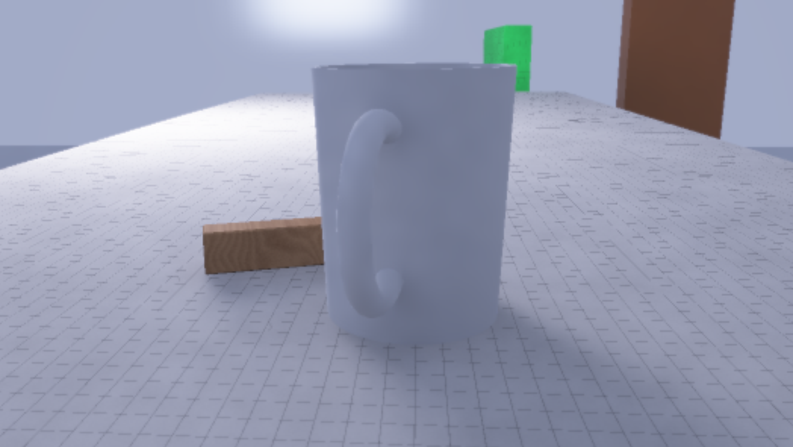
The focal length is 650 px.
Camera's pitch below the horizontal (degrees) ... 15
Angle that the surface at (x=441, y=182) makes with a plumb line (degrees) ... 2
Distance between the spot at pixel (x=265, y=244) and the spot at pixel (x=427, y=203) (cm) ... 11.5
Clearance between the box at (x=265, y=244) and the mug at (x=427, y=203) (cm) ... 2.7
